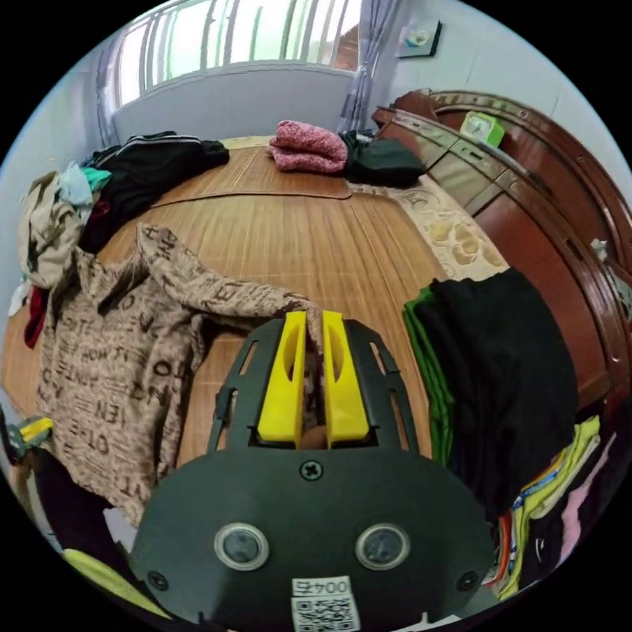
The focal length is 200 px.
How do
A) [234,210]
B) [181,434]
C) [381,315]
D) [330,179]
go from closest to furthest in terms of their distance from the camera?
[181,434] < [381,315] < [234,210] < [330,179]

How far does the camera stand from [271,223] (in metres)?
0.427

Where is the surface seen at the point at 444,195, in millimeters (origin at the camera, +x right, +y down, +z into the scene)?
(456, -431, 532)

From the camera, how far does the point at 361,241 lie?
431 mm

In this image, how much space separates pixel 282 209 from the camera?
1.529 ft

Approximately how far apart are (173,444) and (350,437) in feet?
0.818

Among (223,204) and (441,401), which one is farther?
(223,204)

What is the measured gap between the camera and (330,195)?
536 millimetres

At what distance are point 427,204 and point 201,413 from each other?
796 mm

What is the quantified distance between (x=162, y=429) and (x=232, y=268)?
284 mm

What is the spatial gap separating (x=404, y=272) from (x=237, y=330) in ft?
1.148

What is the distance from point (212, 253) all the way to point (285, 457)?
39.7 centimetres

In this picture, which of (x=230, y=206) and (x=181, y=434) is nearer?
(x=181, y=434)

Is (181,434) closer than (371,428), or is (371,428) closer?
(371,428)

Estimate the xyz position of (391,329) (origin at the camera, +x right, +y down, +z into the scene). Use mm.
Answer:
(127, 21, 313)

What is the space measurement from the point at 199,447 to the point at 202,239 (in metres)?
0.397

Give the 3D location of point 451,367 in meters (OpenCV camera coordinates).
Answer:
(0.183, 0.068, 0.222)

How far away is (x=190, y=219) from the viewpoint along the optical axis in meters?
0.414

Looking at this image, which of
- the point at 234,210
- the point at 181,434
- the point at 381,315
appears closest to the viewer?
the point at 181,434

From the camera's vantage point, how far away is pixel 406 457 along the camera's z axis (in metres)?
0.045

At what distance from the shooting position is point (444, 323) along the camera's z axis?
25.3 cm

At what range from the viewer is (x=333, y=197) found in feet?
1.744

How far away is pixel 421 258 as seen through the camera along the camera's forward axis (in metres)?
0.433
